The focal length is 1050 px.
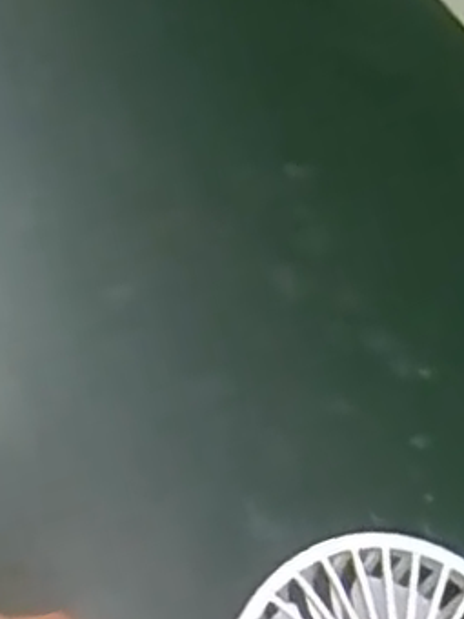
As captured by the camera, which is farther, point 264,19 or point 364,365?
point 264,19

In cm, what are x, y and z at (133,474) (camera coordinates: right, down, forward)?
(-3.1, 5.1, 33.8)

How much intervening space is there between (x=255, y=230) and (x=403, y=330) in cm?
6.2

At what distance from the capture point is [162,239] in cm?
37.0

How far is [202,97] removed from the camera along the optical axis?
39.3 cm

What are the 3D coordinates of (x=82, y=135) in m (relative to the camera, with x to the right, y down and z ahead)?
(-0.055, -0.064, 0.378)

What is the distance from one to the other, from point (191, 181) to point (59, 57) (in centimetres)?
7.2

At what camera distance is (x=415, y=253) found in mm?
374

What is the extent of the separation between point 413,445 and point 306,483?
3.9cm

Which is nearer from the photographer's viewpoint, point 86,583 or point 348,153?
point 86,583

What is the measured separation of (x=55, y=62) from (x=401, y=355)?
16.7cm

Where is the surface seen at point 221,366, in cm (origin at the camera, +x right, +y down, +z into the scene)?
(-0.4, 1.8, 35.0)

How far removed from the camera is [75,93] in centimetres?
38.3

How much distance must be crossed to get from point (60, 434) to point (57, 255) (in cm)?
6.3

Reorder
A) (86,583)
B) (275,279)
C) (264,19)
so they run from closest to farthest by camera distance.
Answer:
(86,583), (275,279), (264,19)

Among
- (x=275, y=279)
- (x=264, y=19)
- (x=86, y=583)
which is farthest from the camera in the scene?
(x=264, y=19)

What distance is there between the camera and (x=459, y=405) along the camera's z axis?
35.6 centimetres

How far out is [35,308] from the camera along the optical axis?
35.7 cm

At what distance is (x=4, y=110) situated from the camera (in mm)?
379

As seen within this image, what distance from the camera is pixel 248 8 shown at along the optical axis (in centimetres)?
41.0

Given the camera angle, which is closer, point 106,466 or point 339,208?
point 106,466

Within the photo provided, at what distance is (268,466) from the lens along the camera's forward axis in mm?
339

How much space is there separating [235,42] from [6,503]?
19.2 centimetres
